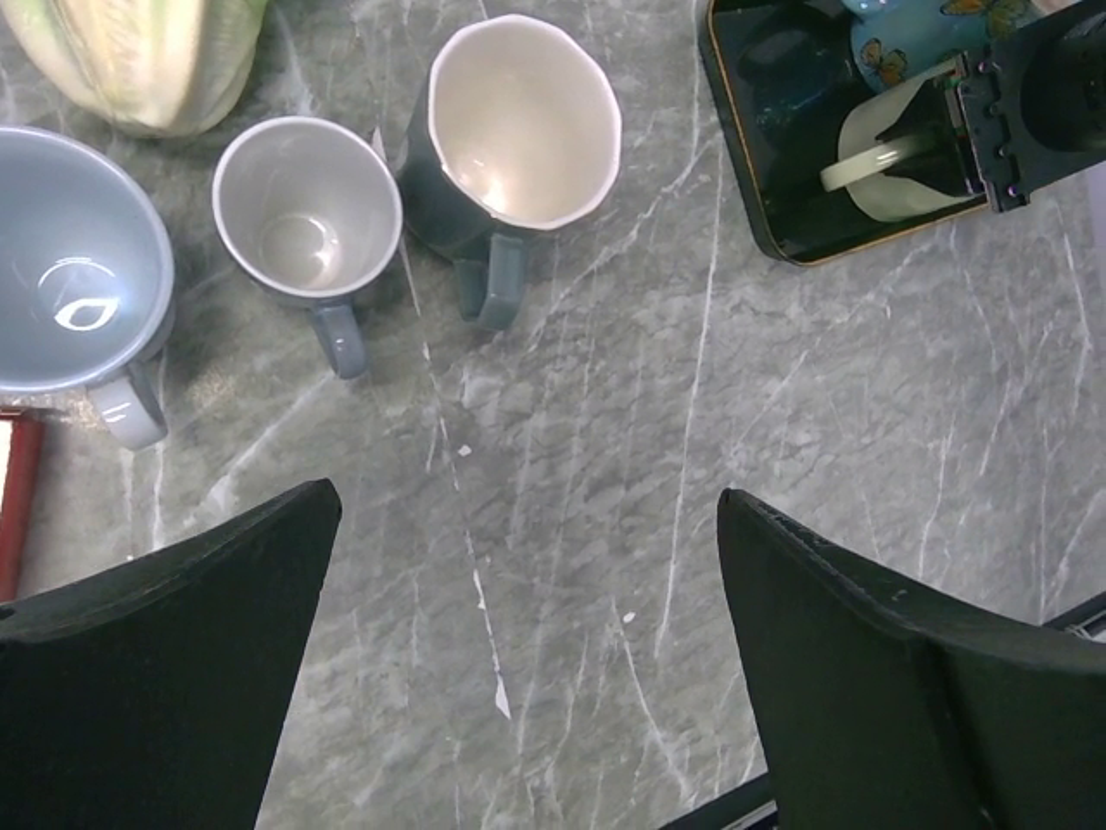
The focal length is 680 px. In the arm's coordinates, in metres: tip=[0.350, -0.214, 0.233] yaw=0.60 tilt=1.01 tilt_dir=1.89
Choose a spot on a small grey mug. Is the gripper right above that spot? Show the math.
Small grey mug: at (305, 197)
Going straight down, the gripper lands at: (370, 478)
Error right in the picture ≈ -0.039 m
Error up in the picture ≈ 0.129 m
Picture right, in the arm's axes = (cos(yaw), sin(yaw)) = (cos(0.60), sin(0.60)) = (0.825, 0.565)
Picture up, in the arm's axes = (-sin(yaw), cos(yaw)) = (-0.565, 0.825)
Move = error right × picture right + error up × picture up = -0.039 × (0.825, 0.565) + 0.129 × (-0.565, 0.825) = (-0.105, 0.084) m
New position = tip + move = (0.350, -0.214) + (-0.105, 0.084) = (0.245, -0.130) m
Distance to move = √((-0.105)² + 0.084²) = 0.134 m
Lined up (within 0.02 m)? 0.134 ≥ 0.02, so no
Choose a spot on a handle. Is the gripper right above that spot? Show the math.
Handle: at (128, 405)
Going straight down, the gripper lands at: (370, 478)
Error right in the picture ≈ -0.098 m
Error up in the picture ≈ 0.027 m
Picture right, in the arm's axes = (cos(yaw), sin(yaw)) = (cos(0.60), sin(0.60)) = (0.825, 0.565)
Picture up, in the arm's axes = (-sin(yaw), cos(yaw)) = (-0.565, 0.825)
Move = error right × picture right + error up × picture up = -0.098 × (0.825, 0.565) + 0.027 × (-0.565, 0.825) = (-0.096, -0.033) m
New position = tip + move = (0.350, -0.214) + (-0.096, -0.033) = (0.254, -0.247) m
Distance to move = √((-0.096)² + (-0.033)²) = 0.102 m
Lined up (within 0.02 m)? 0.102 ≥ 0.02, so no
